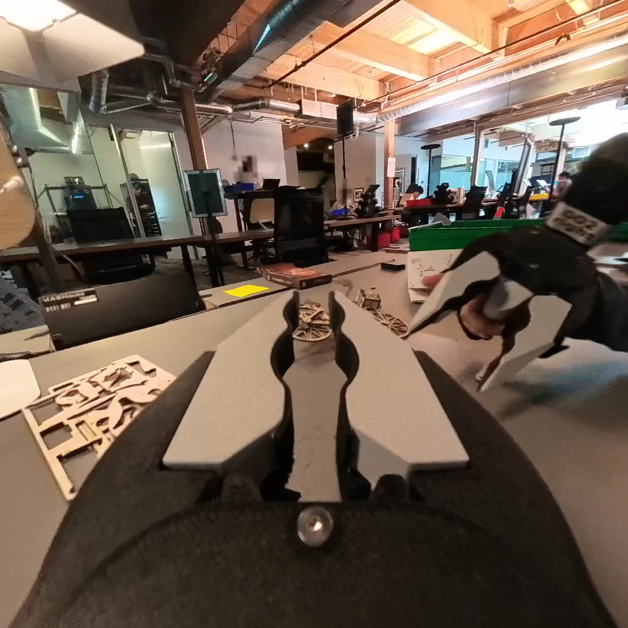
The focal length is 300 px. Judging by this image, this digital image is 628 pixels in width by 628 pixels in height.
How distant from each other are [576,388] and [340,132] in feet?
12.760

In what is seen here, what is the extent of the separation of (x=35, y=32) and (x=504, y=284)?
0.866 meters

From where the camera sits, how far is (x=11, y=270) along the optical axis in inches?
188.50

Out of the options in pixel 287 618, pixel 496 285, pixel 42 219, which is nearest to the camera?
pixel 287 618

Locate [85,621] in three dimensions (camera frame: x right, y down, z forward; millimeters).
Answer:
(-31, 42, 39)

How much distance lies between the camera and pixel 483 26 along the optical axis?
4644 mm

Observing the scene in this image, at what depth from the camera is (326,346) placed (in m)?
0.374

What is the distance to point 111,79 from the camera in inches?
175.06

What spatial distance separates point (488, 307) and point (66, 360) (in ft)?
1.660

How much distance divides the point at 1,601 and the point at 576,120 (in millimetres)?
7469

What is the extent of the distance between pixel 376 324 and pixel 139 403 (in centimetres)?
25.4

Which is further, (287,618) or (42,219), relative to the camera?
(42,219)

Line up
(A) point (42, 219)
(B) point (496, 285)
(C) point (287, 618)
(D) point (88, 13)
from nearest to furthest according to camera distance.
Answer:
(C) point (287, 618), (B) point (496, 285), (D) point (88, 13), (A) point (42, 219)

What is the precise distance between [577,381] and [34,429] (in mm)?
479

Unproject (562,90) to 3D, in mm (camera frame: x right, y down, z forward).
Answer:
(3965, -3525, 4786)

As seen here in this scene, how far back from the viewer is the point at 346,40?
455.5 cm

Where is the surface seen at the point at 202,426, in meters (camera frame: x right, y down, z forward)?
(-0.027, 0.027, 0.071)

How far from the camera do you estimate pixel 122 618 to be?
39 mm

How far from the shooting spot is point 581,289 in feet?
0.744

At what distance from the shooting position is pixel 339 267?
87.2cm

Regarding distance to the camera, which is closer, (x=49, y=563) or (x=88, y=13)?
(x=49, y=563)

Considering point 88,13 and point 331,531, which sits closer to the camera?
point 331,531

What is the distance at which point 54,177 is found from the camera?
4844 millimetres
